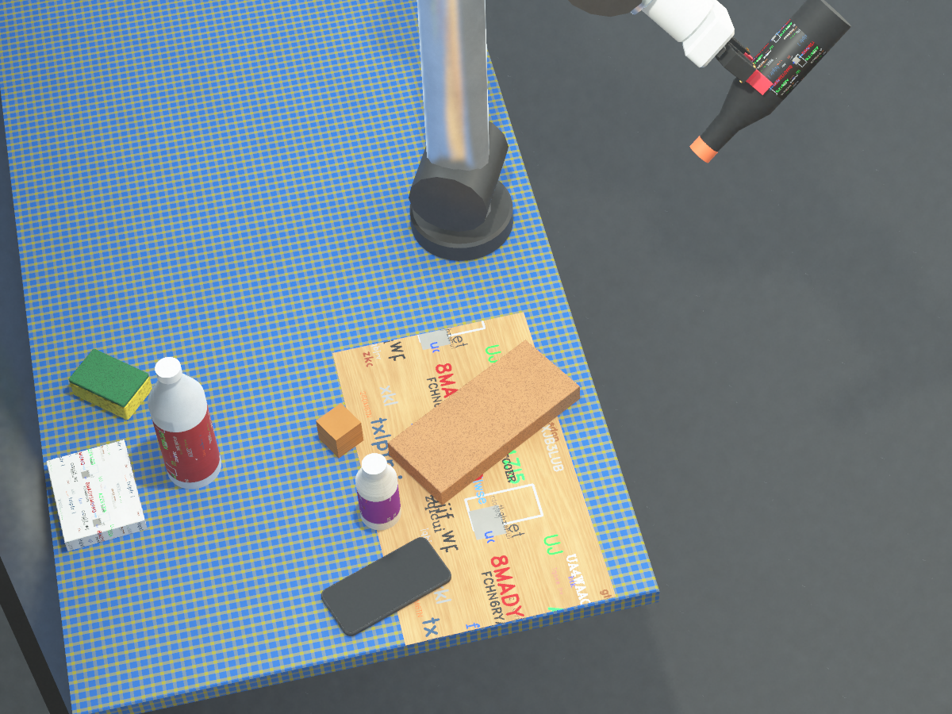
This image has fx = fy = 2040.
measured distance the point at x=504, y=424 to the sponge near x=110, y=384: 0.5 meters
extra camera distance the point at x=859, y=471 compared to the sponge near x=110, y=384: 0.8 meters
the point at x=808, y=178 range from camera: 3.8 meters
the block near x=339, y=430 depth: 2.5 meters
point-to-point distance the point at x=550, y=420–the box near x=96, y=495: 0.6 meters
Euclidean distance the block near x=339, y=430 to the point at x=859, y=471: 1.2 meters
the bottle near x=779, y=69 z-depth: 2.4 meters
